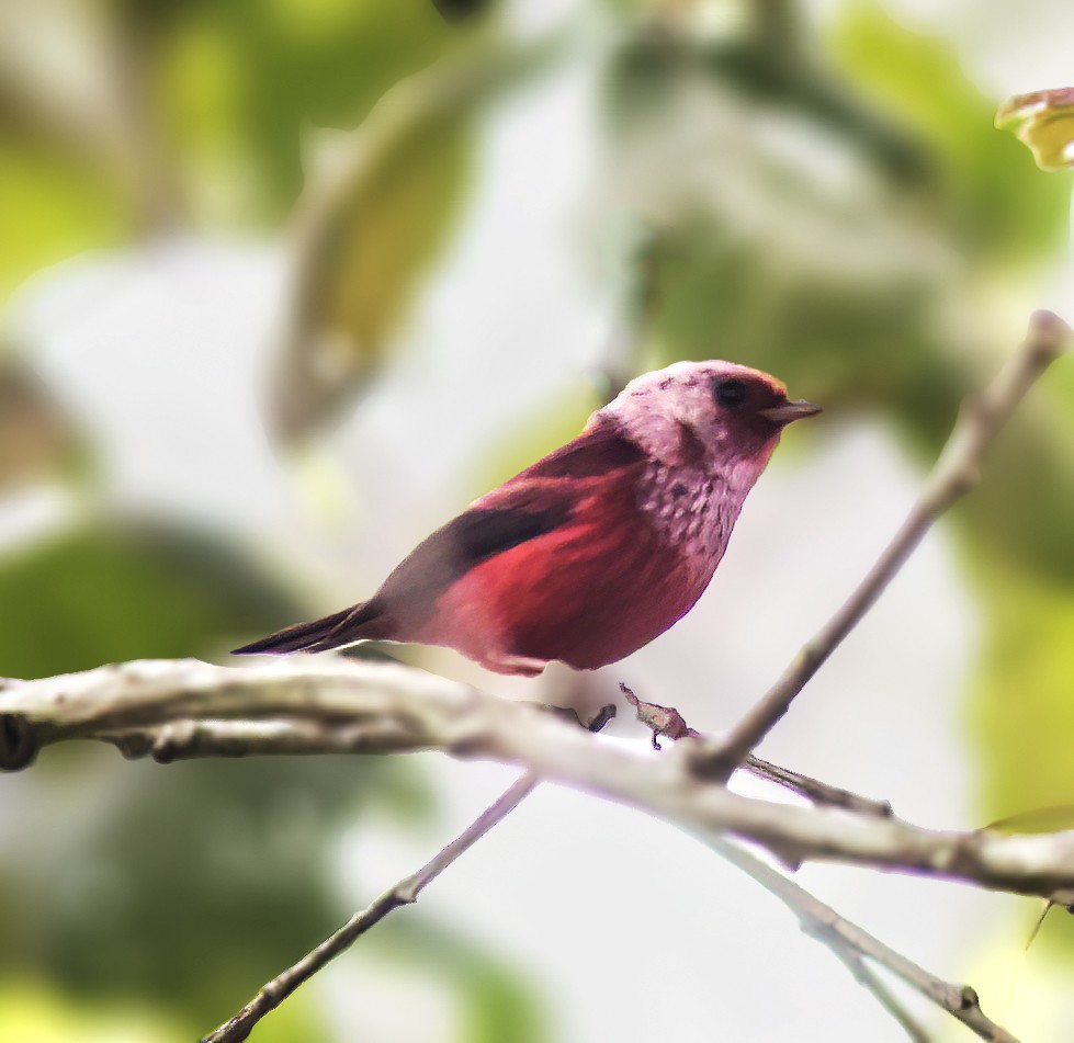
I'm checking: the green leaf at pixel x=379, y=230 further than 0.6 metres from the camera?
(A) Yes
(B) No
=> B
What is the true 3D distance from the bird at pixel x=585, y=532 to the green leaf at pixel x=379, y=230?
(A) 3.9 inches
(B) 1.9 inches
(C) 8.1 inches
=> A
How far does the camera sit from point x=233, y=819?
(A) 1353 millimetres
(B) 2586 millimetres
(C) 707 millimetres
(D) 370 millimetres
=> D
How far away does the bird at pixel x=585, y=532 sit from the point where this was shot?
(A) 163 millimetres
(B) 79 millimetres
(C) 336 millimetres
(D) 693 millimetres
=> C
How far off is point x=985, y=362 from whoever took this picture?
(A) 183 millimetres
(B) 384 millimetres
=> B
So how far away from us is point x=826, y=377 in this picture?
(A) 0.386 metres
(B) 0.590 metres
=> A
